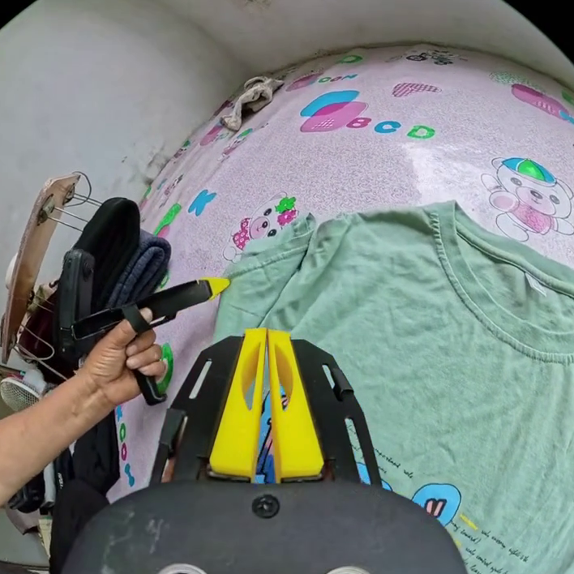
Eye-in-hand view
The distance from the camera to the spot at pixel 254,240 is 51.1 cm.
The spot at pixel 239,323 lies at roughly 40.8 cm from the camera.
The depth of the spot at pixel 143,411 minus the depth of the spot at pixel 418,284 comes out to 19.6 cm.
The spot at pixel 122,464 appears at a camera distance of 44.9 cm.
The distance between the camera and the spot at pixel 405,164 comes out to 38.9 cm.
